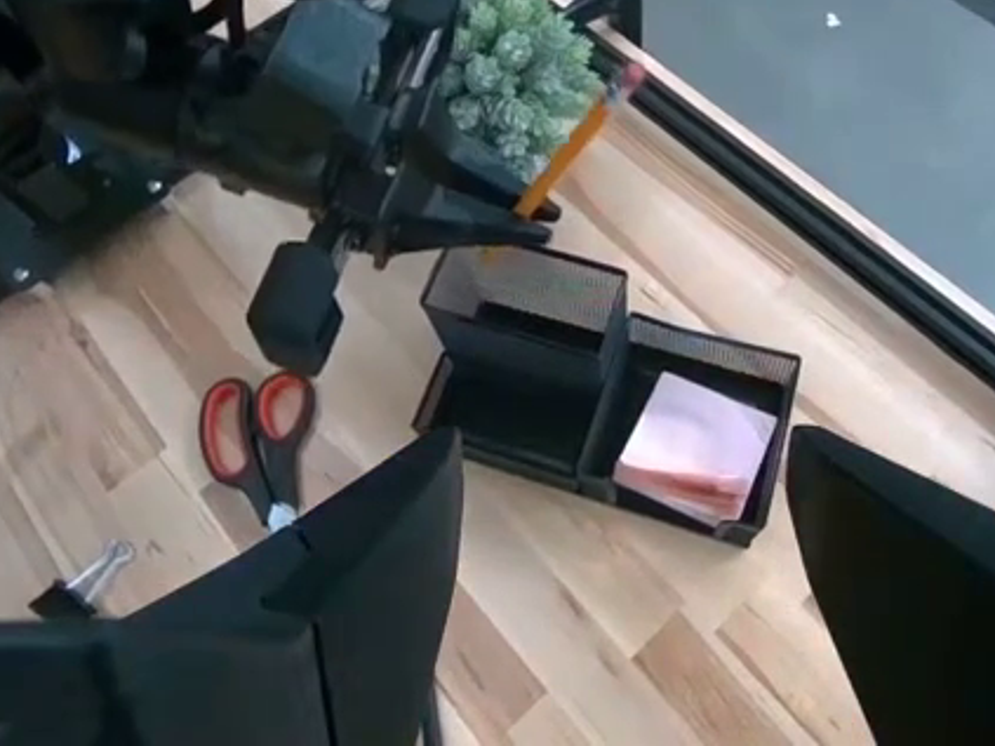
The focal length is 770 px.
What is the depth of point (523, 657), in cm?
41.8
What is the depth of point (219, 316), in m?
0.520
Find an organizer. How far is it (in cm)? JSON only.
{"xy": [553, 361], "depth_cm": 43.2}
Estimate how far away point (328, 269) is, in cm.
29.1
